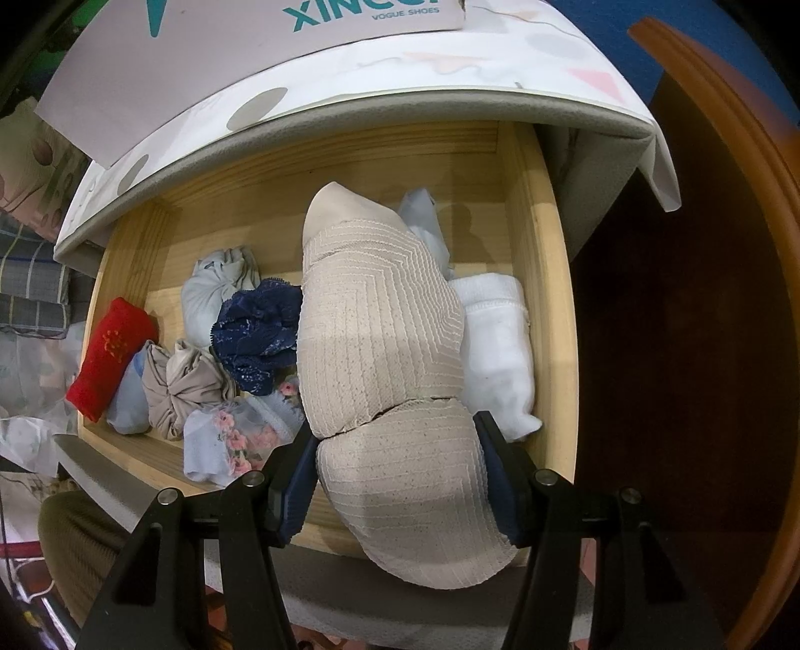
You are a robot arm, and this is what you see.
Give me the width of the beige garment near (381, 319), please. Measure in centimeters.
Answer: 5.4
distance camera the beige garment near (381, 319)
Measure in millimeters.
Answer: 99
